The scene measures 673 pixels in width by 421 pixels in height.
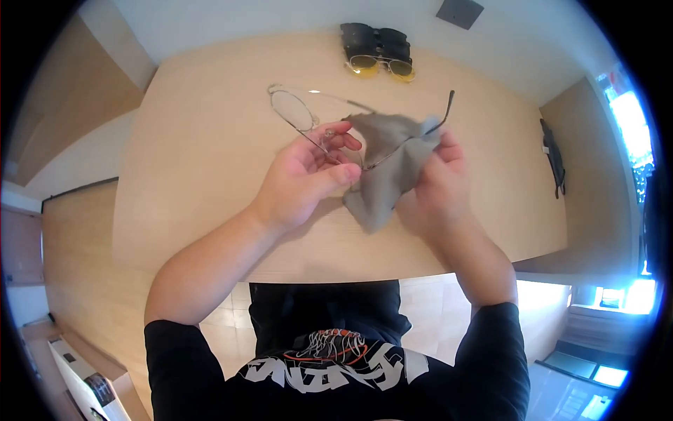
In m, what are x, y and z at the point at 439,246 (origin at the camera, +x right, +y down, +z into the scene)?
(0.154, 0.032, 0.276)

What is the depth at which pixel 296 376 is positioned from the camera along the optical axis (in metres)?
0.238

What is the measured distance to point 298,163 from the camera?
0.685 ft

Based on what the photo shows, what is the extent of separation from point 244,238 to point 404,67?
1.601 ft

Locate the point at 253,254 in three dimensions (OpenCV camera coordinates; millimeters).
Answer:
(-90, 35, 238)

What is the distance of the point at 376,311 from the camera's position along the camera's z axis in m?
0.502

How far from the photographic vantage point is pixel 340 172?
0.671 ft

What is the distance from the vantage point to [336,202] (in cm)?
29.6

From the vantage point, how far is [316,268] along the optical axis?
287 millimetres

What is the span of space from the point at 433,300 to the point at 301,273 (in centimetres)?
108.2

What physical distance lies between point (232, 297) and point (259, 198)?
38.49 inches

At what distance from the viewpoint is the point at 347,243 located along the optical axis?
293mm

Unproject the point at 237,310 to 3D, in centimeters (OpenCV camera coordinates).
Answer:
(-49.0, 45.5, 100.2)

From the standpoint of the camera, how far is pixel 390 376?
0.760ft

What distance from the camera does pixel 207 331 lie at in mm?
859
